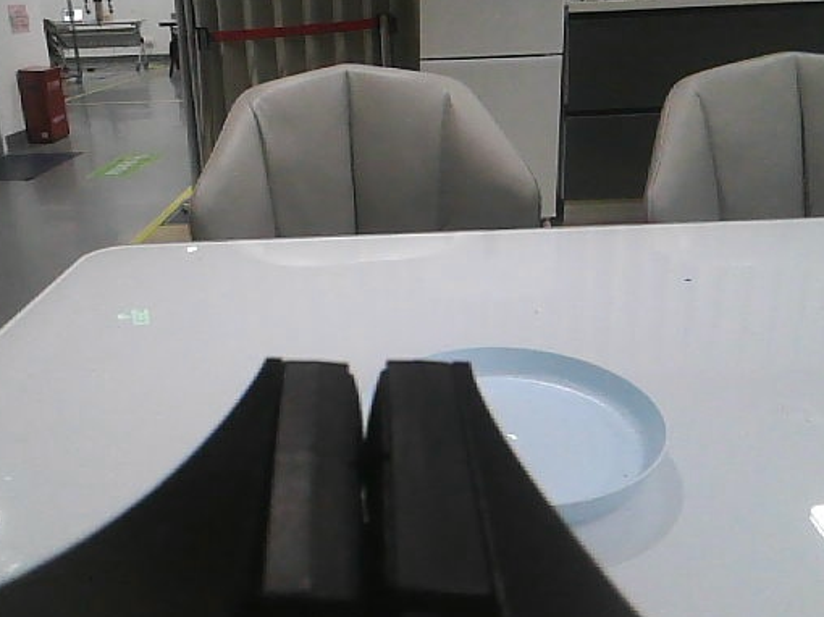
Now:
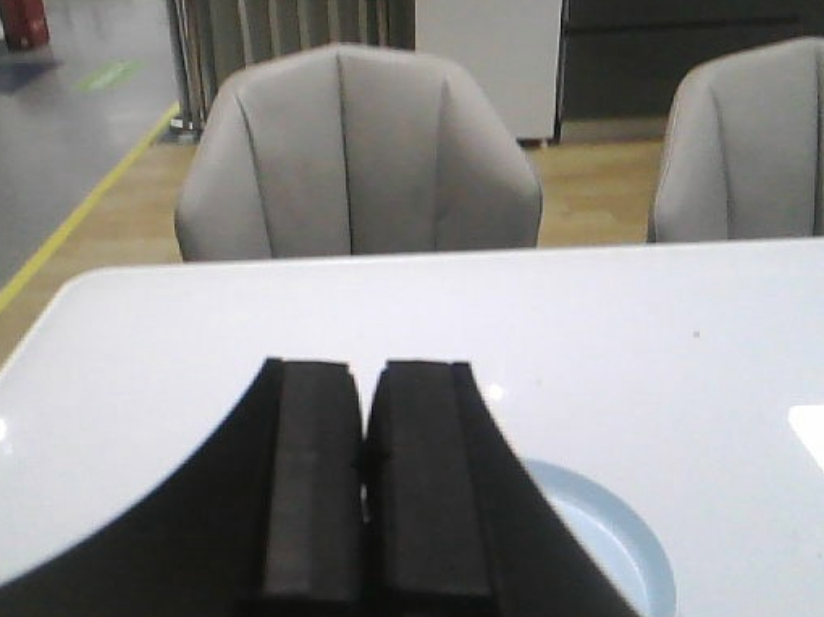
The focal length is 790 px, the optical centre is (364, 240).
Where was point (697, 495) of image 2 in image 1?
[691, 380]
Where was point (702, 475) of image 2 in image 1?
[695, 368]
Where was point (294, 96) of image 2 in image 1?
[305, 108]
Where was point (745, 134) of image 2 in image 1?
[733, 135]
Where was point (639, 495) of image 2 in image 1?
[634, 382]
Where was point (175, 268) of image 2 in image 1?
[184, 248]
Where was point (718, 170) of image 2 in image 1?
[708, 167]
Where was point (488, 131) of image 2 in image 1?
[489, 139]
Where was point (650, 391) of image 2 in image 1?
[645, 316]
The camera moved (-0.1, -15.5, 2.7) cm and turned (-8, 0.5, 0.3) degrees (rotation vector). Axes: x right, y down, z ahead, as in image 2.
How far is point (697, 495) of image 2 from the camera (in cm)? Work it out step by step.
Same point in image 1: (691, 380)
Lens distortion: small
Corrected for the turn = (691, 380) rotated by (8, -0.5, -0.3) degrees = (679, 266)
Shift in y = 266 - 495 = -229 px
Pixels from centre = 266 - 240 = 26 px
Depth = (focal length · move down - pixels from centre · move ahead) / shift = (790 · (-15.5) - 26 · 2.7) / (-229) = (-12245 - 70.2) / (-229) = -12315.2 / (-229) = 53.8 cm
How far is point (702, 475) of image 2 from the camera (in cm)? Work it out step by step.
Same point in image 1: (695, 368)
Lens distortion: small
Corrected for the turn = (695, 368) rotated by (8, -0.5, -0.3) degrees = (683, 255)
Shift in y = 255 - 475 = -220 px
Pixels from centre = 255 - 240 = 15 px
Depth = (focal length · move down - pixels from centre · move ahead) / shift = (790 · (-15.5) - 15 · 2.7) / (-220) = (-12245 - 40.5) / (-220) = -12285.5 / (-220) = 55.8 cm
